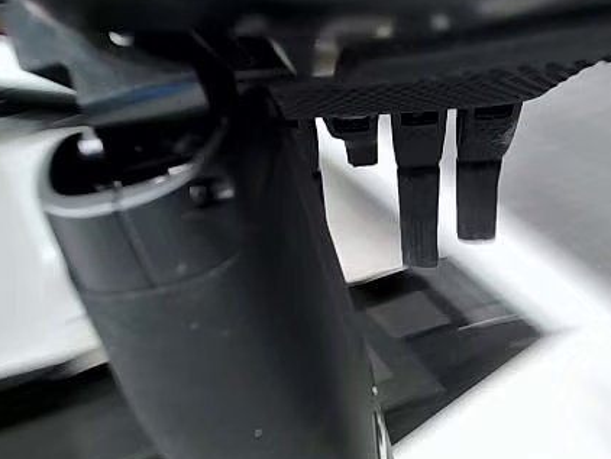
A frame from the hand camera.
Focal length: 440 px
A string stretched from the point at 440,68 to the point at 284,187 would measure 3 centimetres.
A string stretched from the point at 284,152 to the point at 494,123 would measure 6 centimetres.
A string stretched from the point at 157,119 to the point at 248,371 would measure 4 centimetres.
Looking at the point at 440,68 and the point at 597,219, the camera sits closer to the point at 440,68.
